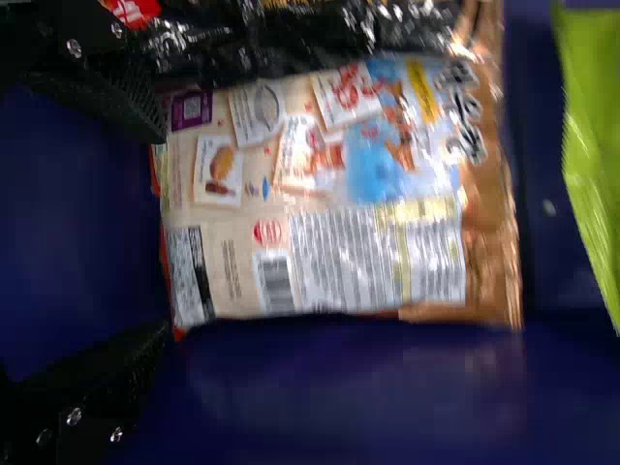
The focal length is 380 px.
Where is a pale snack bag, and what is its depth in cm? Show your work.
Pixel: (380, 213)
Edge pixels: (162, 200), (509, 190)
Size in pixels = √((509 − 162)² + (200 − 190)²) = 347 px
Real size ≈ 19.9 cm
Depth = focal length × real size / size in pixels = 380 × 19.9 / 347 = 21.8 cm
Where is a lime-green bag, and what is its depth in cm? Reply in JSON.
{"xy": [588, 34], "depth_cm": 17.5}
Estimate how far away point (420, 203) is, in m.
0.198
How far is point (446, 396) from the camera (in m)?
0.157
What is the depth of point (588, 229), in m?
0.179
